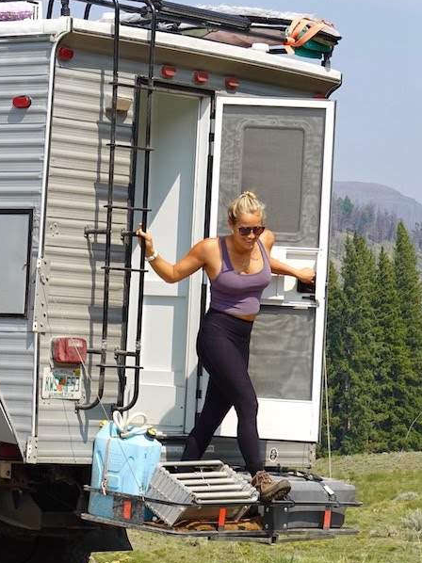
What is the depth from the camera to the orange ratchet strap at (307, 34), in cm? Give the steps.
Edges: (284, 36), (338, 36)
True size across the line of sight: about 33.8 cm
Size in pixels = 338 - 284 = 54 px
Focal length: about 2950 px
Depth = focal length * true size / size in pixels = 2950 * 33.8 / 54 = 1846.5 cm
